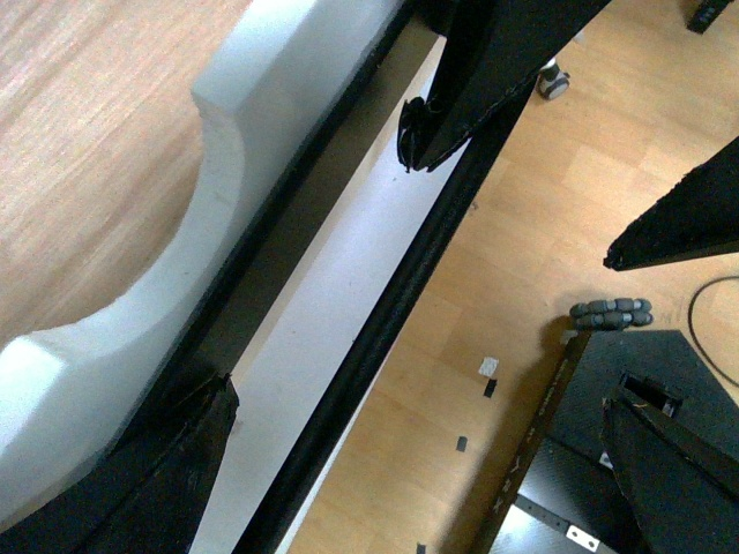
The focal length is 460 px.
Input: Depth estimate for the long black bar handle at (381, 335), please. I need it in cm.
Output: It's 10.2 centimetres away.
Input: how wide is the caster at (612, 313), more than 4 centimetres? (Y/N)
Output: Y.
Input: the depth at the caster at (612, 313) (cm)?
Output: Depth: 83.5 centimetres.
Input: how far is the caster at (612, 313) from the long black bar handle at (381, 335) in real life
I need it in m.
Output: It's about 0.856 metres.
